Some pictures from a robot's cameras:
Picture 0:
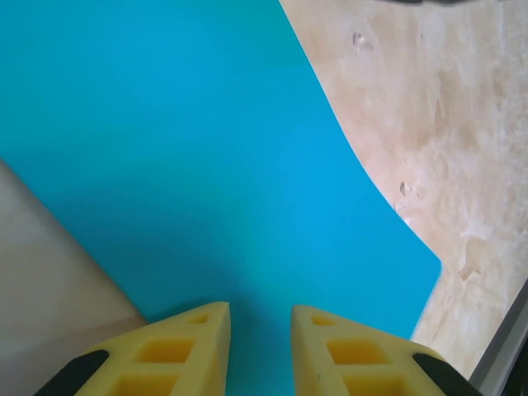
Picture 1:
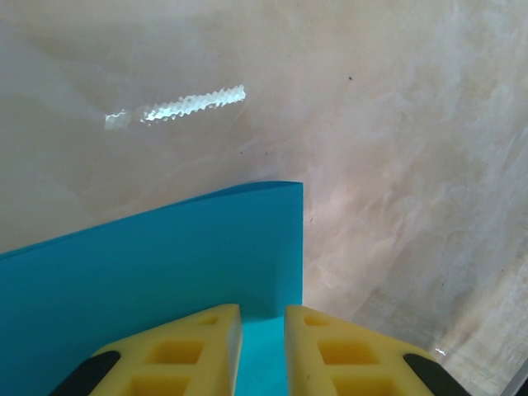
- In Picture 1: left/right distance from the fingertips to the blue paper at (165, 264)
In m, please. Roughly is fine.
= 0.02 to the left
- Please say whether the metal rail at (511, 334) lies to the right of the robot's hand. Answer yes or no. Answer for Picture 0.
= yes
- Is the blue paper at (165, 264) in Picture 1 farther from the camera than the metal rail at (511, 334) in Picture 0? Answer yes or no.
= no
